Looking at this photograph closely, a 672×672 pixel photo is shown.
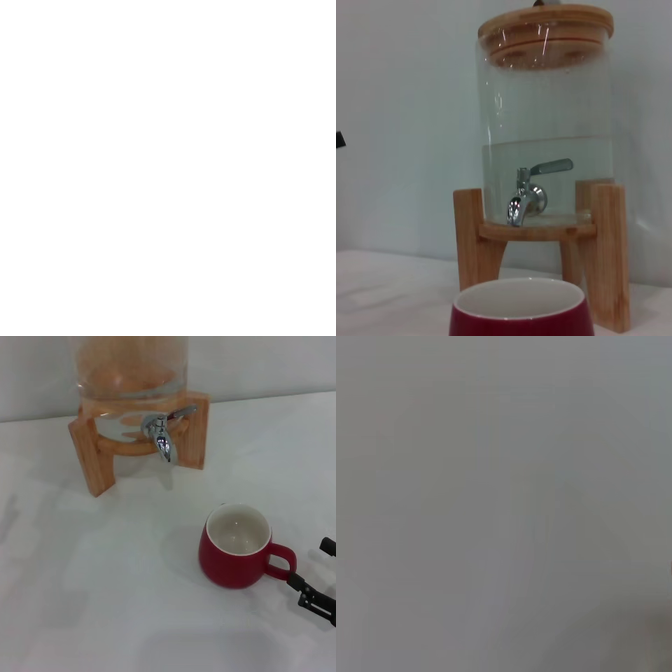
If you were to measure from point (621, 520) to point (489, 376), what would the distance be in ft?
0.740

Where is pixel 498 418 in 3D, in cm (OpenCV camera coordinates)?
(-0.6, -9.8, 48.8)

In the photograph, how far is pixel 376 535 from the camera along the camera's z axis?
433 mm

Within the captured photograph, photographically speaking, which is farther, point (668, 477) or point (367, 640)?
point (668, 477)

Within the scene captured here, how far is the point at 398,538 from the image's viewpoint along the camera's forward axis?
0.435 metres

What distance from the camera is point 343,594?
412mm

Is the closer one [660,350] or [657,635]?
[657,635]

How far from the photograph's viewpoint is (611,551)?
1.479ft

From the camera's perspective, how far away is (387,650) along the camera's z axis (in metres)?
0.399

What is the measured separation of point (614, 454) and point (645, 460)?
0.036 meters

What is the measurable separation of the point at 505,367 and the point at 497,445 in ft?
0.339

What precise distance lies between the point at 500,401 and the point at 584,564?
20.9 centimetres

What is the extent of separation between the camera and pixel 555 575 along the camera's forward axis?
0.437 meters

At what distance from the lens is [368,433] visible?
0.467 meters

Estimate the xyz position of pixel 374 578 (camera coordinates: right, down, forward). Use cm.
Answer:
(-12.6, 7.2, 42.0)

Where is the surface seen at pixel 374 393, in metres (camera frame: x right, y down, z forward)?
(-0.145, -0.124, 0.483)

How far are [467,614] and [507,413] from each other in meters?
0.228

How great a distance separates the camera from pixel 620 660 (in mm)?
418

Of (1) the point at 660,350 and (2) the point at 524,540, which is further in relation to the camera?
(1) the point at 660,350

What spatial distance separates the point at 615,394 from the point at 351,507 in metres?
0.327

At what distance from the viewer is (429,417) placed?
18.92 inches
